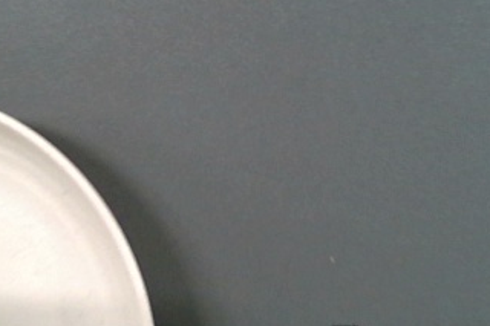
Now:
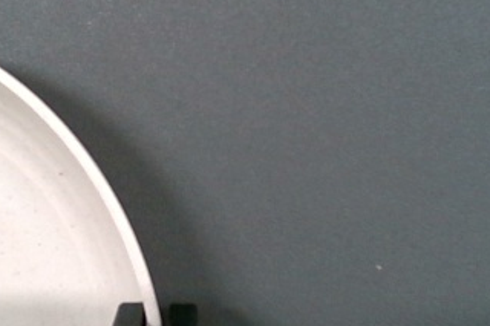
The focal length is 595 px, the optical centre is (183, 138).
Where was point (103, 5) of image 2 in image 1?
[129, 51]
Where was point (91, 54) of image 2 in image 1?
[118, 89]
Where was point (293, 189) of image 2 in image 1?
[269, 199]
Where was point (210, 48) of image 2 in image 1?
[211, 89]
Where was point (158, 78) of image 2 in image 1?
[170, 110]
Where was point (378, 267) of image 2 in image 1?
[330, 261]
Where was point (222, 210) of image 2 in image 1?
[215, 213]
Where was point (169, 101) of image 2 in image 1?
[177, 128]
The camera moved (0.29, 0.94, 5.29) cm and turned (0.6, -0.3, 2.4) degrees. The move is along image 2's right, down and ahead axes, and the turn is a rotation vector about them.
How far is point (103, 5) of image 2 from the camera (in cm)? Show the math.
In image 1: (129, 51)
Lens distortion: small
With the camera's turn undone = (129, 51) rotated by (-0.6, 0.3, -2.4) degrees = (129, 60)
Disparity in y = 60 - 5 = 55 px
Pixels from centre = 60 - 138 = -78 px
Depth = (focal length * move down - pixels from centre * move ahead) / disparity = (595 * 0.94 - (-78) * 5.29) / 55 = (559.3 - (-412.62)) / 55 = 971.92 / 55 = 17.7 cm
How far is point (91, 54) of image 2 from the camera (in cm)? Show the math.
In image 1: (118, 89)
Lens distortion: small
With the camera's turn undone = (118, 89) rotated by (-0.6, 0.3, -2.4) degrees = (119, 98)
Disparity in y = 98 - 54 = 44 px
Pixels from centre = 98 - 138 = -40 px
Depth = (focal length * move down - pixels from centre * move ahead) / disparity = (595 * 0.94 - (-40) * 5.29) / 44 = (559.3 - (-211.6)) / 44 = 770.9 / 44 = 17.5 cm
